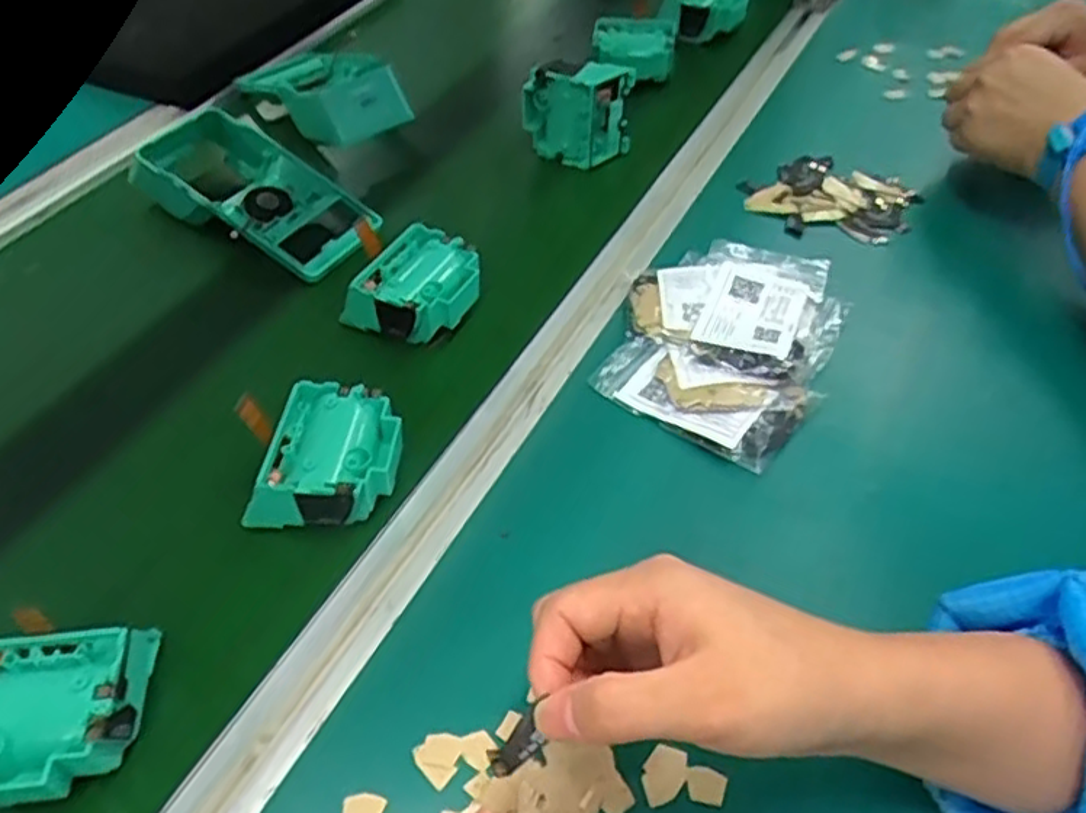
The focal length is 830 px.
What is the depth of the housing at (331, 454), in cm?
45.0
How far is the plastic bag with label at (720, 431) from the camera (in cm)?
50.0
